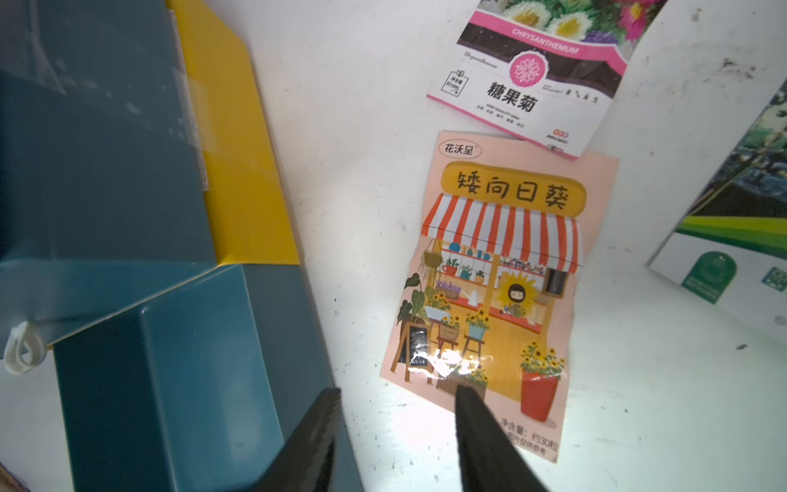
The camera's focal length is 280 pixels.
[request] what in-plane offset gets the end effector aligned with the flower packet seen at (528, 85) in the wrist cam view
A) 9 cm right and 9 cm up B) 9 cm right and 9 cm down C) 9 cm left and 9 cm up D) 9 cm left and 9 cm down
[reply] A) 9 cm right and 9 cm up
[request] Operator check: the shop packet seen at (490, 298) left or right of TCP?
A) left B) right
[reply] B) right
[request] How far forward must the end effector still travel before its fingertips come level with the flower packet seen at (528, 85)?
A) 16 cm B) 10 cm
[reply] A) 16 cm
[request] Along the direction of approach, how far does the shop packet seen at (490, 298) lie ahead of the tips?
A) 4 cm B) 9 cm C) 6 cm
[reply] B) 9 cm
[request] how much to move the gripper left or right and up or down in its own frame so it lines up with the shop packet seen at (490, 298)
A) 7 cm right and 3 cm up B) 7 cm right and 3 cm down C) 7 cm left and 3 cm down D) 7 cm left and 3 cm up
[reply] B) 7 cm right and 3 cm down
